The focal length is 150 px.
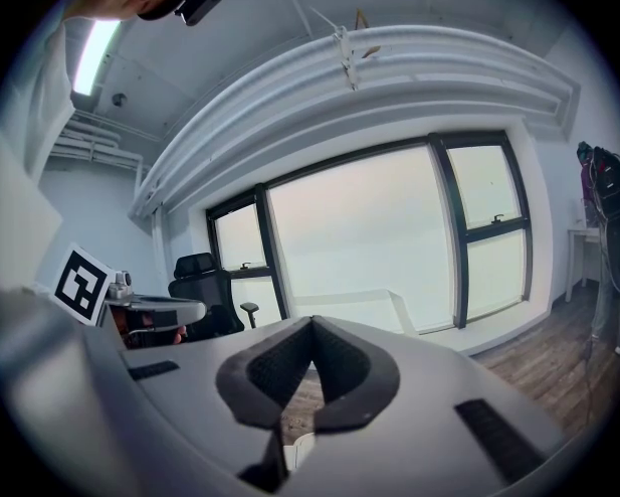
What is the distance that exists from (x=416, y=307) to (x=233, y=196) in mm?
2242

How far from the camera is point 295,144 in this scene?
3.352 ft

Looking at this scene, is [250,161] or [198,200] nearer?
[250,161]

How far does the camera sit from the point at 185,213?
1.599 meters

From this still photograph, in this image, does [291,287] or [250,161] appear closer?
[250,161]

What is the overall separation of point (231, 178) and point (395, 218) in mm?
1531

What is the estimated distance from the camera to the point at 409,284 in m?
1.167

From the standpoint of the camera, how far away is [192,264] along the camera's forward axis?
3.715ft

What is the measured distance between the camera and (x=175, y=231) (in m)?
1.735

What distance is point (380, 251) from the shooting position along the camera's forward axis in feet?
4.032

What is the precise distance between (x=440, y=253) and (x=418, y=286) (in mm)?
344

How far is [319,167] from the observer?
4.191 ft

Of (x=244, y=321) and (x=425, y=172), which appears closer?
(x=425, y=172)

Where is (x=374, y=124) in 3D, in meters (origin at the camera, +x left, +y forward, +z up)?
(-0.448, 0.814, 0.857)

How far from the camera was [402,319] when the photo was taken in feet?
3.944

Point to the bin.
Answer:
[298, 451]

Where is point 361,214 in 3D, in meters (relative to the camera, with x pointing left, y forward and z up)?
(-0.444, 1.251, 0.290)

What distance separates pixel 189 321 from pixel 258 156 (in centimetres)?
136.0
